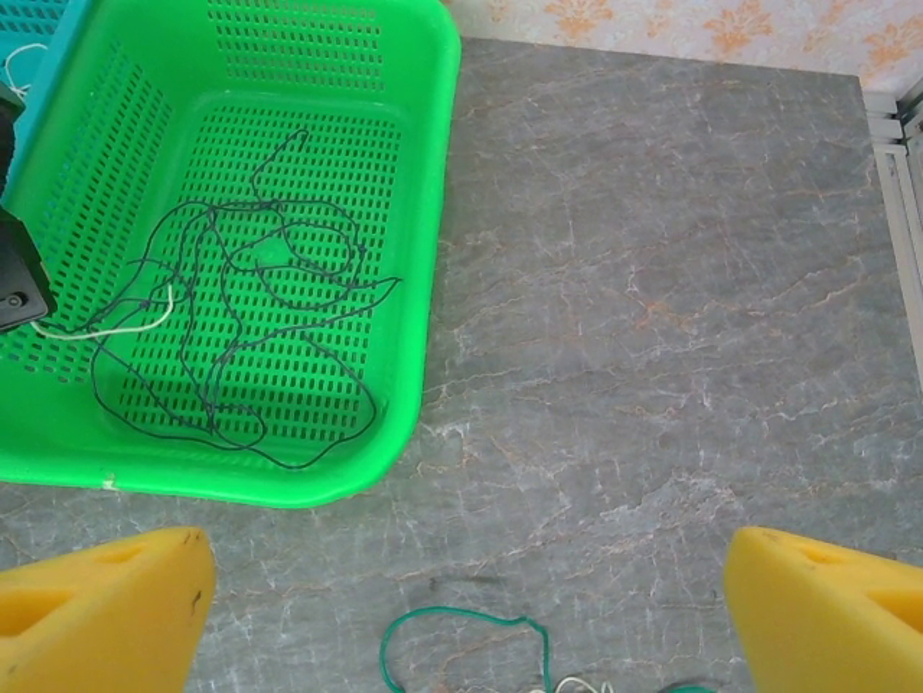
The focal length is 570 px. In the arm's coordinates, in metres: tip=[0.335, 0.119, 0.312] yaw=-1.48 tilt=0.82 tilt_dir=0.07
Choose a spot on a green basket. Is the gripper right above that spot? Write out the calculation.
Green basket: at (433, 217)
Going straight down, the gripper lands at: (461, 556)
Offset right in the image ≈ -0.018 m
Offset up in the image ≈ 0.193 m
Image right, in the arm's axes = (cos(yaw), sin(yaw)) = (cos(-1.48), sin(-1.48)) = (0.091, -0.996)
Image up, in the arm's axes = (-sin(yaw), cos(yaw)) = (0.996, 0.091)
Move = offset right × image right + offset up × image up = -0.018 × (0.091, -0.996) + 0.193 × (0.996, 0.091) = (0.191, 0.035) m
Target = tip + move = (0.335, 0.119) + (0.191, 0.035) = (0.526, 0.154) m
Distance to move = √(0.191² + 0.035²) = 0.194 m
Lined up (within 0.02 m)? 0.194 ≥ 0.02, so no
